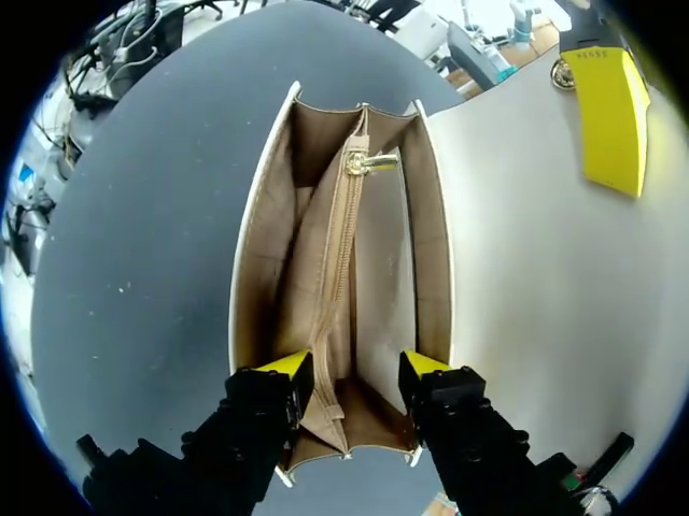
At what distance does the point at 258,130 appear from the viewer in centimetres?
17.6

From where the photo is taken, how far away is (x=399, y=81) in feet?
0.944

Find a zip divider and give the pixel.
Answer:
(342, 247)

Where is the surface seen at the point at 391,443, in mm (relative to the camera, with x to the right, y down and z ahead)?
(18, 93, 93)

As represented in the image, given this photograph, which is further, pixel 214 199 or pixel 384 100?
pixel 384 100

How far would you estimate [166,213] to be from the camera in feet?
0.435

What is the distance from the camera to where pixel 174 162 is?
0.443ft

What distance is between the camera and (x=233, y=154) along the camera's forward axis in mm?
163

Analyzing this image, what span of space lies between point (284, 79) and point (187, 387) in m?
0.329

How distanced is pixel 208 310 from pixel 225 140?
150mm

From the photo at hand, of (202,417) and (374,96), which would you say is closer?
(202,417)

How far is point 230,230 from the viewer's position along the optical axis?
16.2 centimetres

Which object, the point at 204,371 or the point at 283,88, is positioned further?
the point at 283,88

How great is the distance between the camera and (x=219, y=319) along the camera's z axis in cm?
15.1

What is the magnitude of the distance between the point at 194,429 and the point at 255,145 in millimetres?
264

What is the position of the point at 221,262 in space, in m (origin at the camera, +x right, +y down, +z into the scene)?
(-0.105, -0.003, 0.156)

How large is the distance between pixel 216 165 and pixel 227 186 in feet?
0.081

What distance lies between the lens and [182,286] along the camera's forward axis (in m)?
0.138
